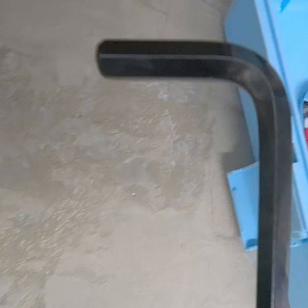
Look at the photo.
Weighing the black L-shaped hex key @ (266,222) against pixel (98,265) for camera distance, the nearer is the black L-shaped hex key @ (266,222).
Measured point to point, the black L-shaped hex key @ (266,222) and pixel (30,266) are seventeen centimetres apart.
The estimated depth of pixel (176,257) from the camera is twenty-two centimetres.
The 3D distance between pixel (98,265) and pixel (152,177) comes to six centimetres.
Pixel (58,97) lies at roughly twenty-three centimetres from the camera.
